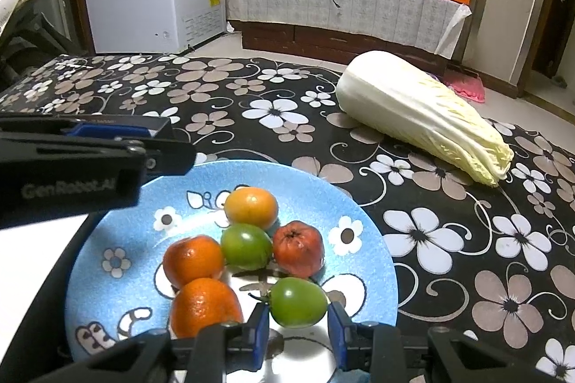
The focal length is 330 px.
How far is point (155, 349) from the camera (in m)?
0.075
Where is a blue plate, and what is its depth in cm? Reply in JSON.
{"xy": [119, 294], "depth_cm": 19.9}
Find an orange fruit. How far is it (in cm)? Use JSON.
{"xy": [206, 302], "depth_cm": 16.4}
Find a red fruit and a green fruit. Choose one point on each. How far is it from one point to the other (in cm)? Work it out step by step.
Red fruit: pixel (299, 252), depth ~ 19.8 cm
Green fruit: pixel (247, 248), depth ~ 20.5 cm
Gap in the image plane ~ 3.2 cm
Depth gap = 20.5 - 19.8 = 0.7 cm
Straight-line distance = sqrt(gap in the image plane**2 + depth gap**2) = sqrt(3.2**2 + 0.7**2) = 3.3 cm
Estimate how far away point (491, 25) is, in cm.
139.2
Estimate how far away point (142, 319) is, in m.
0.193
